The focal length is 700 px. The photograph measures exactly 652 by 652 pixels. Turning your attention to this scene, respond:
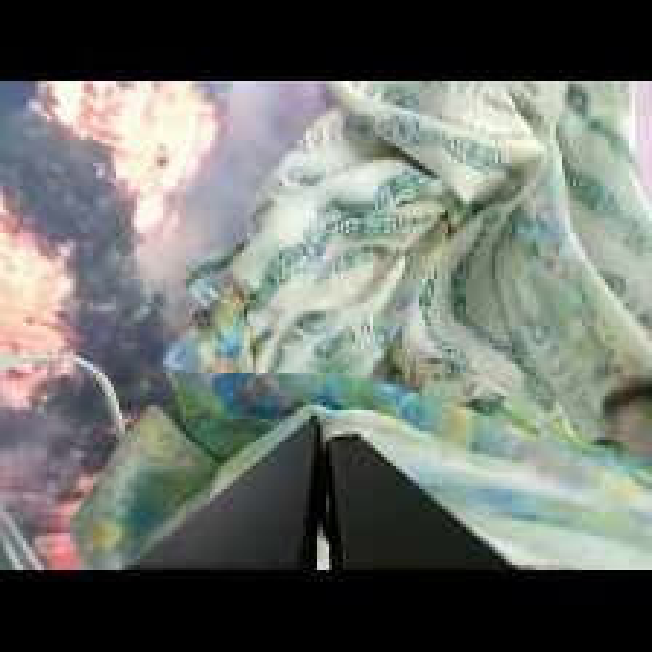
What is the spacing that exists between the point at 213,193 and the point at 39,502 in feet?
0.505

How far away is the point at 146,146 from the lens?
291mm

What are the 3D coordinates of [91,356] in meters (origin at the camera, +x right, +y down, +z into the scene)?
(-0.090, 0.008, 0.296)

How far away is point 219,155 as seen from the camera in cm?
31.5

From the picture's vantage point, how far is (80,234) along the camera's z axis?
0.923 feet

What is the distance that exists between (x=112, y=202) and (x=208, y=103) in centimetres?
6.3

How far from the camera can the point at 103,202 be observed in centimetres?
28.4

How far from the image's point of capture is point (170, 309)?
12.36 inches

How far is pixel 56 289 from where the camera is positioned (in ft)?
0.920

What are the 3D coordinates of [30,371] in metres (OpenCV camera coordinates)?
(-0.110, 0.014, 0.281)

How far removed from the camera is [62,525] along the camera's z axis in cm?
30.4

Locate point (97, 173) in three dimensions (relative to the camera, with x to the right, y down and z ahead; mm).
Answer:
(-82, -65, 278)

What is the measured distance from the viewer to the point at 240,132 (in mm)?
319

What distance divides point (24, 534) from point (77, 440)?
44 mm

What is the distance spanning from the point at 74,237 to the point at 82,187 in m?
0.020

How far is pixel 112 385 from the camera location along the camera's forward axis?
0.304m

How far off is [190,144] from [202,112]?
0.015 m

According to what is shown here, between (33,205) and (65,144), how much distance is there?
0.087ft
